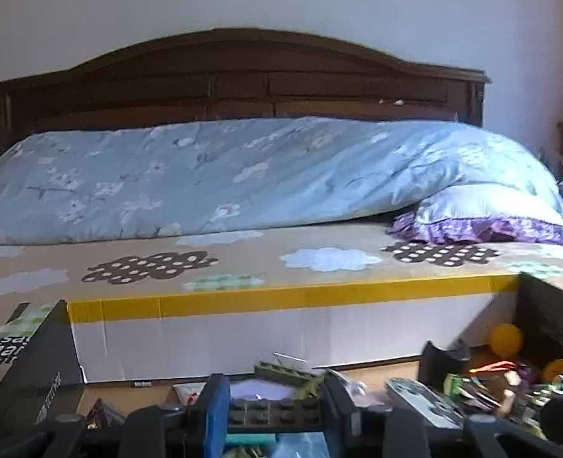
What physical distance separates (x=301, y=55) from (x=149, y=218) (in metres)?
1.019

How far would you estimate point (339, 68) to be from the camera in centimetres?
183.4

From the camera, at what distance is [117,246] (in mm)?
1063

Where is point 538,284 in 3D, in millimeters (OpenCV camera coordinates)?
(288, 56, 466)

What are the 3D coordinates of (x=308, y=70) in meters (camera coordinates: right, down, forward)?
(0.111, -0.641, 1.825)

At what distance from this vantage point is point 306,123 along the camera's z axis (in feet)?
5.018

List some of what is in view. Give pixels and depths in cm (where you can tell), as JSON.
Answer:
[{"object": "blue quilt", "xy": [229, 177], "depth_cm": 133.3}, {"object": "patterned sheet", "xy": [153, 268], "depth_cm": 89.0}, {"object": "open yellow cardboard box", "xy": [279, 306], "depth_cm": 45.3}, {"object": "dark grey studded brick", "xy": [276, 414]}, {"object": "purple pillow", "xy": [486, 221], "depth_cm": 107.1}, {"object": "dark headboard", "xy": [241, 76], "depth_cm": 180.6}]

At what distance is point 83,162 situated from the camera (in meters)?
1.397

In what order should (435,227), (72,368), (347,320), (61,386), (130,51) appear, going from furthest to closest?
(130,51) → (435,227) → (347,320) → (72,368) → (61,386)

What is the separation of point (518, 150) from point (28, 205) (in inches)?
58.82

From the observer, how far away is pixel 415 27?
6.124 ft

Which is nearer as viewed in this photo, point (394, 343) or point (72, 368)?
point (72, 368)

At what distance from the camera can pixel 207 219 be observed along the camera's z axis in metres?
1.161

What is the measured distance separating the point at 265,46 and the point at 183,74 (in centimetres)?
34.5

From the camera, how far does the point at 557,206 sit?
128.5 centimetres

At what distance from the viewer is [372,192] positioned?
1.209 metres

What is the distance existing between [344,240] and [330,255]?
0.456ft
